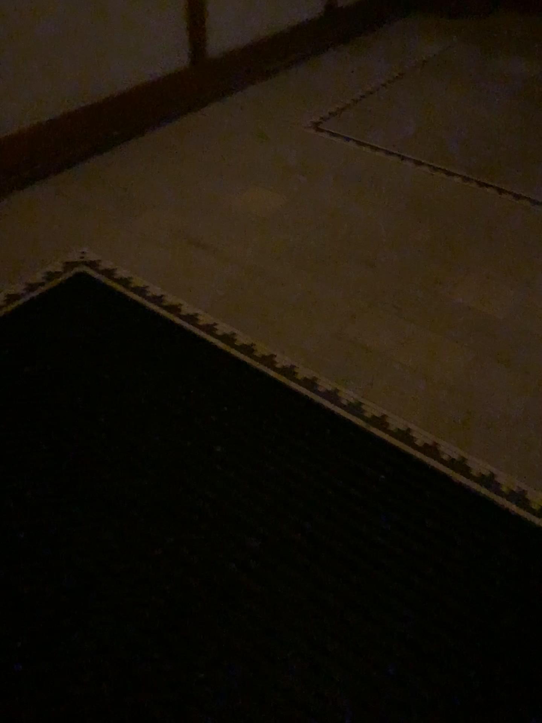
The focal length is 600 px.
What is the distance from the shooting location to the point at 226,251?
2.26 m

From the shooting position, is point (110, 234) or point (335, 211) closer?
point (110, 234)

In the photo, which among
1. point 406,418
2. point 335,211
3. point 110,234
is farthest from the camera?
point 335,211

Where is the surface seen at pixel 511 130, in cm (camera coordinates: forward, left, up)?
(320, -129, 119)

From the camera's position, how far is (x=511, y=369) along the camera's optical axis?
1876 millimetres

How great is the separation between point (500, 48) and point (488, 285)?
2.85 meters

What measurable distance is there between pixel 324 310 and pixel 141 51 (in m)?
1.67

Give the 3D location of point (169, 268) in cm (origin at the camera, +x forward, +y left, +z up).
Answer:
(217, 36, 31)

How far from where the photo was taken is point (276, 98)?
11.1 feet

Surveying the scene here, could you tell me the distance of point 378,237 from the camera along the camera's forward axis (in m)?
2.39

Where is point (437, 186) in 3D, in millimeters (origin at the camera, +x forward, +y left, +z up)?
(2715, -758, 757)

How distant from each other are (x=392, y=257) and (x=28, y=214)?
145cm

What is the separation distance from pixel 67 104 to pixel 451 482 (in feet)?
7.27

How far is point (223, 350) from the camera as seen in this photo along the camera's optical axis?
1.87 metres

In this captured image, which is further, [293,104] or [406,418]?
[293,104]

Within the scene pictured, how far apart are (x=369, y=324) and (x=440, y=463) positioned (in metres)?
0.58

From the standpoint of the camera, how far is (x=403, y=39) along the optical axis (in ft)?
13.8

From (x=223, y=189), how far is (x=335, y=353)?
109 cm

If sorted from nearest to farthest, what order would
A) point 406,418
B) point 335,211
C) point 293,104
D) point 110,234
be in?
point 406,418
point 110,234
point 335,211
point 293,104

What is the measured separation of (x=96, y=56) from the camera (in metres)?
2.62

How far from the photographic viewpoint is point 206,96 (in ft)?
10.7

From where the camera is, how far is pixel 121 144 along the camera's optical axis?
9.43 feet
